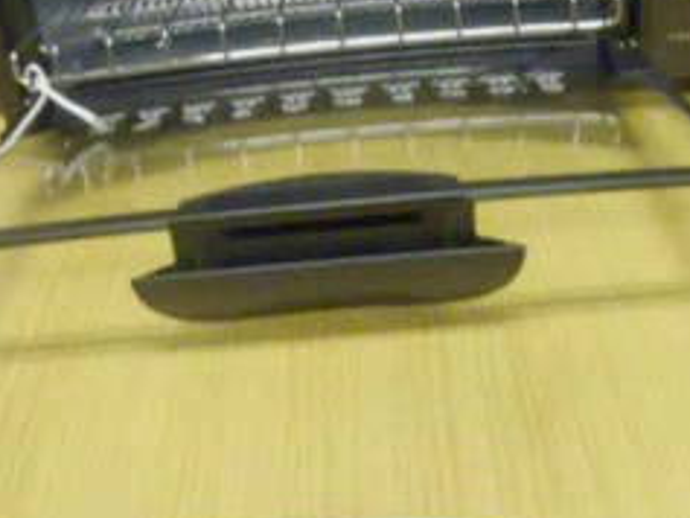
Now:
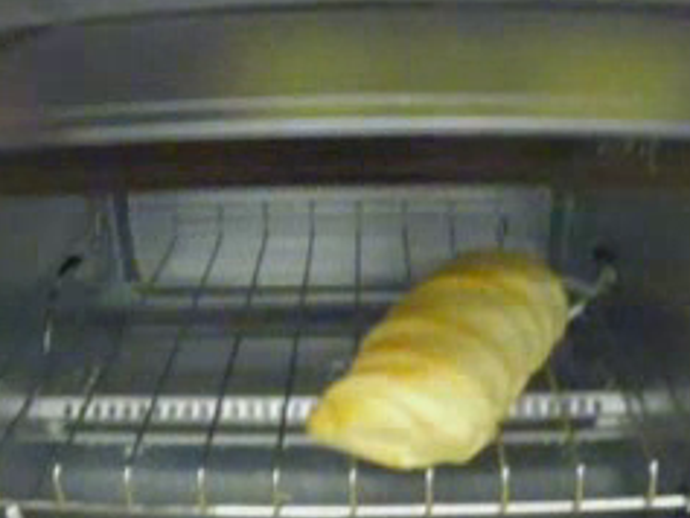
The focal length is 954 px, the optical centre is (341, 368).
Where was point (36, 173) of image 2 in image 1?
out of view
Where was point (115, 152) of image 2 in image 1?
out of view
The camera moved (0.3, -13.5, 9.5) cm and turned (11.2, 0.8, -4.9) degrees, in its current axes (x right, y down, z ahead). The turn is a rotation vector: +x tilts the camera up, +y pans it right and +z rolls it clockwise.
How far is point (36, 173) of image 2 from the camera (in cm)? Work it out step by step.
Match in image 1: out of view, so can't triangulate
Depth by eye ≈ 21.6 cm
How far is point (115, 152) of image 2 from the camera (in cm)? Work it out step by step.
Match in image 1: out of view, so can't triangulate
Depth by eye ≈ 21.4 cm
